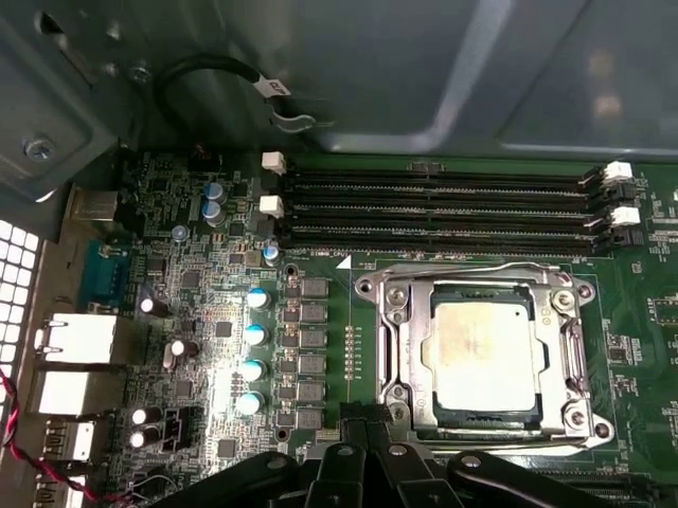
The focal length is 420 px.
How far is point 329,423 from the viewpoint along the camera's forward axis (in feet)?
0.54

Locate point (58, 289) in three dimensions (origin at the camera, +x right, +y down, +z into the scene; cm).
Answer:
(-10.3, 1.1, 15.3)

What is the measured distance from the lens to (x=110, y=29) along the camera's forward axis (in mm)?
126

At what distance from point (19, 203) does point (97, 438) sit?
0.287 ft

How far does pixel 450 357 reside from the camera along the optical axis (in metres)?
0.17

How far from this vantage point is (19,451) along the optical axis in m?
0.12

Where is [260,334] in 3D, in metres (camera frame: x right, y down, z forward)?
(-0.031, 0.030, 0.166)

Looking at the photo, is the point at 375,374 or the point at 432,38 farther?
the point at 375,374

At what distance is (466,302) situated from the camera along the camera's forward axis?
0.17 meters

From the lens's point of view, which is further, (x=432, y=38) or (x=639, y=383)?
(x=639, y=383)

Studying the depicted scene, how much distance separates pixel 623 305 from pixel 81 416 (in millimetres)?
222

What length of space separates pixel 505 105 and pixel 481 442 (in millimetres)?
131

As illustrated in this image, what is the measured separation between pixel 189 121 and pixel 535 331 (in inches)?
6.53

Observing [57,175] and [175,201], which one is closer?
[57,175]

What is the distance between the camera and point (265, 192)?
7.43 inches

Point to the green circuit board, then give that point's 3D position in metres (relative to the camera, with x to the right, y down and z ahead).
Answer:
(192, 307), at (-0.062, 0.020, 0.177)

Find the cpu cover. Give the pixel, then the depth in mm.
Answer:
[561,343], 167 mm

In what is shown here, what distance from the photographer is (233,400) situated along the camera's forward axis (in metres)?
0.17

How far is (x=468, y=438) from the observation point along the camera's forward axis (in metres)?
0.16
